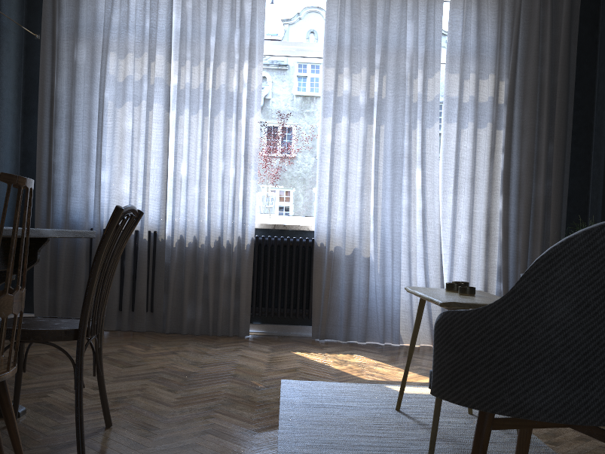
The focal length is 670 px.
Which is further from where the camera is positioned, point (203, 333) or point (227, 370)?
point (203, 333)

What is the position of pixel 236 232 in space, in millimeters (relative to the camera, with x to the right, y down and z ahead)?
(-473, 39, 4813)

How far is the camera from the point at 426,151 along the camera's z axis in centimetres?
483

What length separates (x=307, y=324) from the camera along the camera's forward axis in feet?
16.5

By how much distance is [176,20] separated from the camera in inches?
192

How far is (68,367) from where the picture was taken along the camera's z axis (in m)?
3.47

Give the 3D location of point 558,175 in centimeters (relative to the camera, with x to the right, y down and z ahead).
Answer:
(184, -37, 487)

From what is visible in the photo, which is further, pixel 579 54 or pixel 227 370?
pixel 579 54

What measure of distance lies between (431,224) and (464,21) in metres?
1.47

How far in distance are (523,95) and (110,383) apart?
3518mm

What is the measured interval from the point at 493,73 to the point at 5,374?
4.21 metres

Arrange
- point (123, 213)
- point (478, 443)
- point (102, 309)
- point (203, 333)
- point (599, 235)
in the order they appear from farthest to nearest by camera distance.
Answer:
point (203, 333) > point (102, 309) > point (123, 213) > point (478, 443) > point (599, 235)

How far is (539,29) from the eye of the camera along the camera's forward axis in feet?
16.0

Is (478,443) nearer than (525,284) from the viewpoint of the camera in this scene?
No

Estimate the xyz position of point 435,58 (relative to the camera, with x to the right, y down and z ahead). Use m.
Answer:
(0.96, -1.22, 4.90)

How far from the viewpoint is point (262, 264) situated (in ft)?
16.0

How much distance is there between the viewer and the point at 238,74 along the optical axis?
4.83 meters

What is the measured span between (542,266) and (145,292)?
3780mm

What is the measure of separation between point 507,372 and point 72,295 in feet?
13.0

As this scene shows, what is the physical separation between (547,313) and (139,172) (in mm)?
3906

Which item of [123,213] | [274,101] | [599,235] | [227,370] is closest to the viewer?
[599,235]

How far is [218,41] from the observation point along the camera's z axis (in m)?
4.84

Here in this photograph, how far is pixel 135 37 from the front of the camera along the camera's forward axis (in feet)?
16.0
